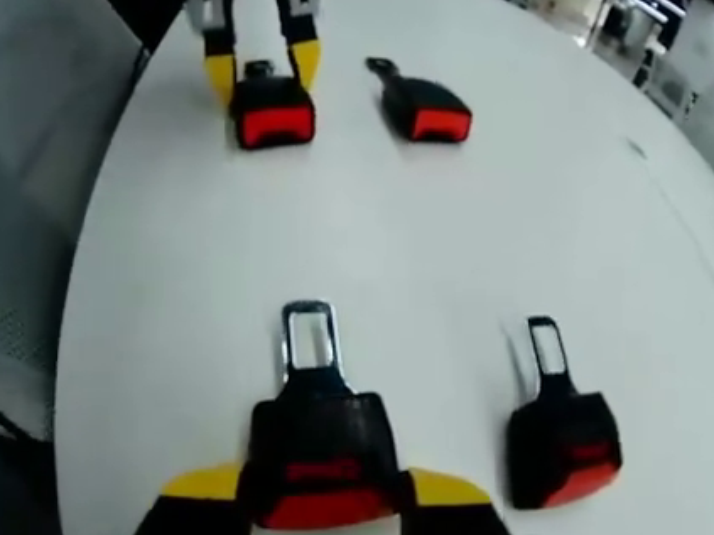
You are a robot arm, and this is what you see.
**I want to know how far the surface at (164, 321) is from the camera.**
Roughly 0.143m.

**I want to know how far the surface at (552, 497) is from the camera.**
Roughly 0.103m.

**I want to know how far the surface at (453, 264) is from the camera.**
Roughly 0.185m.

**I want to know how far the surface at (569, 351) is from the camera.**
Roughly 0.166m.

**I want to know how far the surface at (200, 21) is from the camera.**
Roughly 0.187m.

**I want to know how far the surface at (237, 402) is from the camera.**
Roughly 0.128m.

